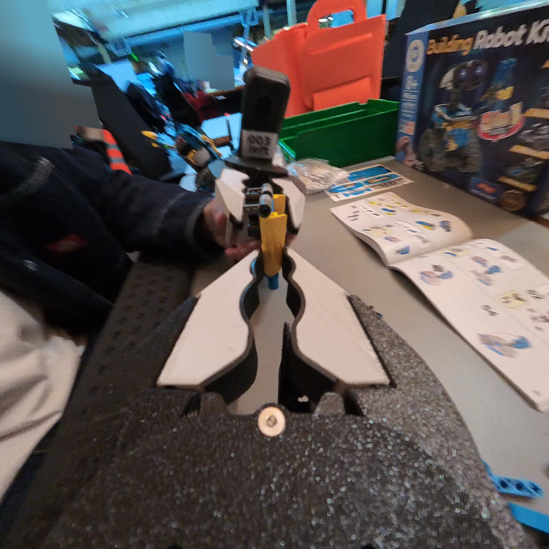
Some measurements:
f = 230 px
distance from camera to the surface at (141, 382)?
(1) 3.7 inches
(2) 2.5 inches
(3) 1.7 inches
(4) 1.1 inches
2
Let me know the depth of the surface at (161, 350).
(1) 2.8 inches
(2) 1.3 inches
1
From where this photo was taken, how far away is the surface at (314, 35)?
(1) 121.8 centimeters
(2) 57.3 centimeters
2
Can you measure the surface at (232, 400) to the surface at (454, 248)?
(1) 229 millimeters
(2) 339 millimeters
2
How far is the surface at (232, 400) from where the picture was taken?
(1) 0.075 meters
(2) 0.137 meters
1
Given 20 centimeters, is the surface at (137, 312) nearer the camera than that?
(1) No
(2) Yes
1
